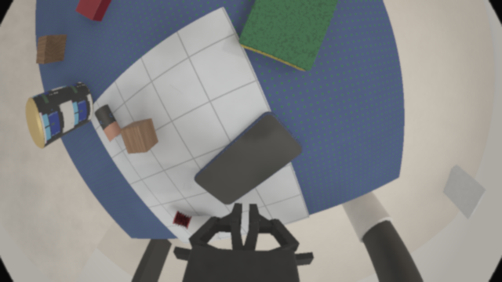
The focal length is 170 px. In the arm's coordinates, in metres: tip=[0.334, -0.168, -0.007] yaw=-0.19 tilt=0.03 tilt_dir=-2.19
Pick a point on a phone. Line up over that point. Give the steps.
Phone: pixel (249, 159)
Where the gripper would land: (248, 163)
Error right in the picture ≈ 0.001 m
Error up in the picture ≈ 0.005 m
Picture right, in the arm's axes = (cos(yaw), sin(yaw)) = (cos(-0.19), sin(-0.19)) = (0.982, -0.189)
Picture up, in the arm's axes = (-sin(yaw), cos(yaw)) = (0.189, 0.982)
Move = error right * picture right + error up * picture up = 0.001 * (0.982, -0.189) + 0.005 * (0.189, 0.982) = (0.002, 0.005) m
New position = tip + move = (0.334, -0.168) + (0.002, 0.005) = (0.336, -0.163) m
Distance to move = sqrt(0.002^2 + 0.005^2) = 0.005 m
Lined up before the move (within 0.02 m)? 0.005 < 0.02, so yes
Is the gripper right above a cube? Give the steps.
Cube: pixel (139, 136)
Where the gripper would land: (248, 163)
Error right in the picture ≈ -0.130 m
Error up in the picture ≈ 0.042 m
Picture right, in the arm's axes = (cos(yaw), sin(yaw)) = (cos(-0.19), sin(-0.19)) = (0.982, -0.189)
Picture up, in the arm's axes = (-sin(yaw), cos(yaw)) = (0.189, 0.982)
Move = error right * picture right + error up * picture up = -0.130 * (0.982, -0.189) + 0.042 * (0.189, 0.982) = (-0.120, 0.066) m
New position = tip + move = (0.334, -0.168) + (-0.120, 0.066) = (0.214, -0.102) m
Distance to move = sqrt((-0.120)^2 + 0.066^2) = 0.137 m
Lined up (within 0.02 m)? 0.137 >= 0.02, so no
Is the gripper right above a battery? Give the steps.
Battery: pixel (107, 122)
Where the gripper would land: (248, 163)
Error right in the picture ≈ -0.199 m
Error up in the picture ≈ 0.056 m
Picture right, in the arm's axes = (cos(yaw), sin(yaw)) = (cos(-0.19), sin(-0.19)) = (0.982, -0.189)
Picture up, in the arm's axes = (-sin(yaw), cos(yaw)) = (0.189, 0.982)
Move = error right * picture right + error up * picture up = -0.199 * (0.982, -0.189) + 0.056 * (0.189, 0.982) = (-0.185, 0.093) m
New position = tip + move = (0.334, -0.168) + (-0.185, 0.093) = (0.149, -0.075) m
Distance to move = sqrt((-0.185)^2 + 0.093^2) = 0.207 m
Lined up (within 0.02 m)? 0.207 >= 0.02, so no
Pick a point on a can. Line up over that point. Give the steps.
Can: pixel (68, 113)
Where the gripper would land: (248, 163)
Error right in the picture ≈ -0.252 m
Error up in the picture ≈ 0.084 m
Picture right, in the arm's axes = (cos(yaw), sin(yaw)) = (cos(-0.19), sin(-0.19)) = (0.982, -0.189)
Picture up, in the arm's axes = (-sin(yaw), cos(yaw)) = (0.189, 0.982)
Move = error right * picture right + error up * picture up = -0.252 * (0.982, -0.189) + 0.084 * (0.189, 0.982) = (-0.232, 0.130) m
New position = tip + move = (0.334, -0.168) + (-0.232, 0.130) = (0.102, -0.038) m
Distance to move = sqrt((-0.232)^2 + 0.130^2) = 0.266 m
Lined up before the move (within 0.02 m)? 0.266 >= 0.02, so no
